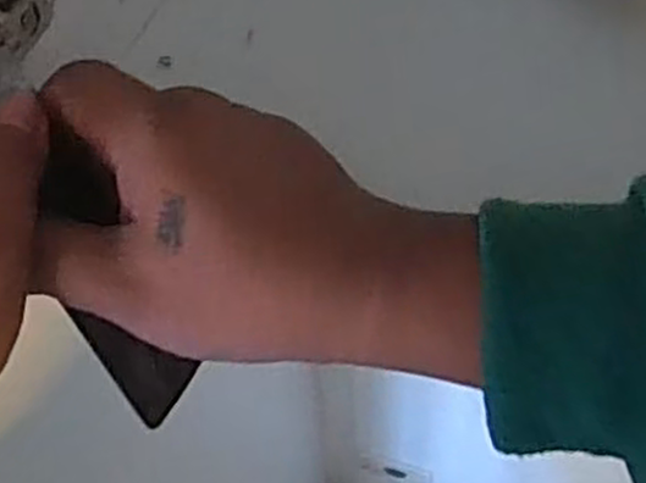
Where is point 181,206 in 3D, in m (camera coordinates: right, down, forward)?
(-0.040, -0.010, 0.254)

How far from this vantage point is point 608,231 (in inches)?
9.71

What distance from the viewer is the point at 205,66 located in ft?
1.269

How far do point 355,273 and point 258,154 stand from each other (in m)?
0.048

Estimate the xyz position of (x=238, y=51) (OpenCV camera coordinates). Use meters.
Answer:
(-0.038, -0.085, 0.391)

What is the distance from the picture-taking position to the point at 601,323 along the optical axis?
0.235m

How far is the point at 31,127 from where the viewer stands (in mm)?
281

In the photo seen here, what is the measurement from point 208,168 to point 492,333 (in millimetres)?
93

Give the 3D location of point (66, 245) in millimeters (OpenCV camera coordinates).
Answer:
(-74, 0, 263)

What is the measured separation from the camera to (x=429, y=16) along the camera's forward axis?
399mm

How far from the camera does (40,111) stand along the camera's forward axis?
0.287 meters

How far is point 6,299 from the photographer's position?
251 mm

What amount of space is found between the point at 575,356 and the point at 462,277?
38 mm

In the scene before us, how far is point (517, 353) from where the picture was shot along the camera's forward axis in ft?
0.808

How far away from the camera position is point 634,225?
24.6 cm

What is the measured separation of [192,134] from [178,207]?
0.084 feet

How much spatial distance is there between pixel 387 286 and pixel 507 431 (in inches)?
2.10
